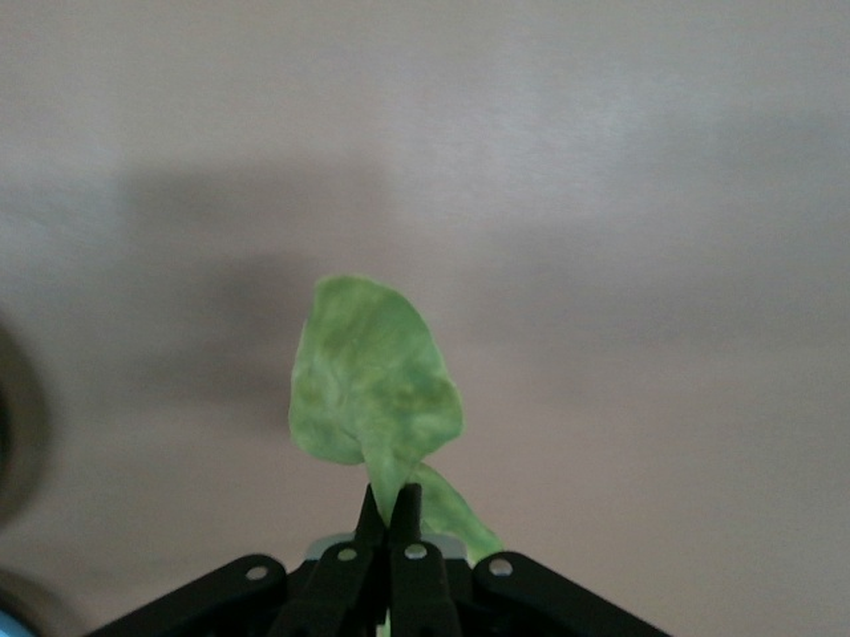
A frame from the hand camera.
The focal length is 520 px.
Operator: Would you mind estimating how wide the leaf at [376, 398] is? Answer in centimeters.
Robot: approximately 6 centimetres
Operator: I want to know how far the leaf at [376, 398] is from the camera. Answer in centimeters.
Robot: approximately 15 centimetres
